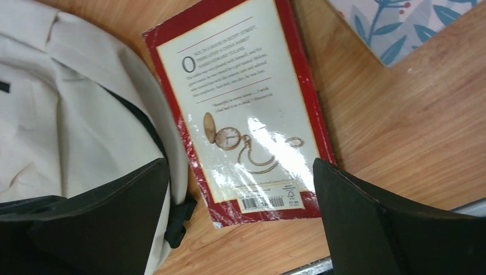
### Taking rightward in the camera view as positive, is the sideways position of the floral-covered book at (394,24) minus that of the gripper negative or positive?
positive

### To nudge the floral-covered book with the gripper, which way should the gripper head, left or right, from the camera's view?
right

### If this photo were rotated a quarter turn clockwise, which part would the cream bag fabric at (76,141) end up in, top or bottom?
top

